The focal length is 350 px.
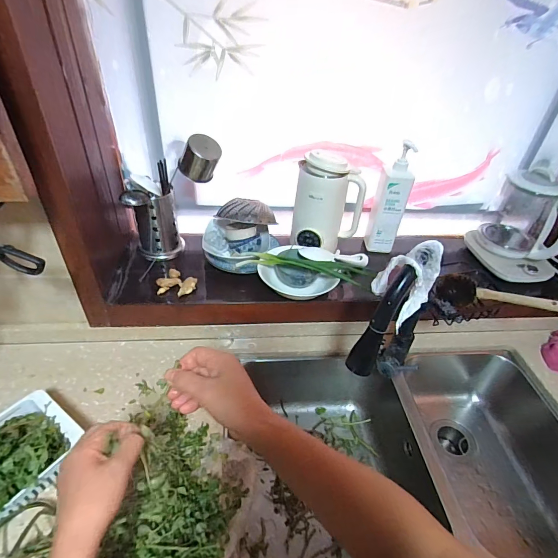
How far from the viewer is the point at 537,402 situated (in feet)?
2.605

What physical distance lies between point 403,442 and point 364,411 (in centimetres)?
16.3

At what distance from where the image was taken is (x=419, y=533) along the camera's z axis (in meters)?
0.302

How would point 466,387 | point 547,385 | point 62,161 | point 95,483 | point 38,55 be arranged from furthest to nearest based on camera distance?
point 466,387
point 547,385
point 62,161
point 38,55
point 95,483

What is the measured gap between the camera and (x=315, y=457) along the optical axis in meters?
0.338

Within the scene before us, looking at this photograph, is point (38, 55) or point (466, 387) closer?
point (38, 55)

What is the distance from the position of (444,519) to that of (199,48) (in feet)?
3.241

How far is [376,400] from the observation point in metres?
0.861

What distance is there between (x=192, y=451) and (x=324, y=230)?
545 millimetres

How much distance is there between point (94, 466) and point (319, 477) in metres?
0.221

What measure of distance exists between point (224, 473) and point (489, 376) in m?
0.692

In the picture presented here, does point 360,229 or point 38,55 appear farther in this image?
point 360,229

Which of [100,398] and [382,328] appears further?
[100,398]

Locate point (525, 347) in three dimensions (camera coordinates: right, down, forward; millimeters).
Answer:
(613, 170, 875)

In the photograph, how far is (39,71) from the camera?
1.636 feet

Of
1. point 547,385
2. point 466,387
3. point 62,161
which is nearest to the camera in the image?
point 62,161

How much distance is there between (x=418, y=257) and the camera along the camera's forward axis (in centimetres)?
53.7

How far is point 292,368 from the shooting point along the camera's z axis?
3.191 ft

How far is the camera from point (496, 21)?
0.698m

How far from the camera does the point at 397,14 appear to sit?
69.2 cm

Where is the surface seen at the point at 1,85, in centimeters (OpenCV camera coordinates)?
(-38.5, -26.9, 48.9)

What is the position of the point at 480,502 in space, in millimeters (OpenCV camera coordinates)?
(437, 484, 763)

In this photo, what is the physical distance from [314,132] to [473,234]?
52.2 cm
